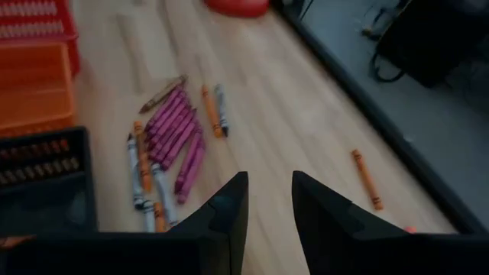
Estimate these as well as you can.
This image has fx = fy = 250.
The forward distance from the fingertips along the gripper's pointing direction to the orange crayon @ (145, 170) is 12.9 cm.
Along the gripper's pointing direction, the grey crayon @ (218, 90) lies ahead of the fingertips by 26.2 cm.
Right now, the orange basket @ (36, 85) is 32.3 cm from the gripper tips.
For the fingers to line up with the grey crayon @ (218, 90), the hand should shift 5.2 cm to the left.
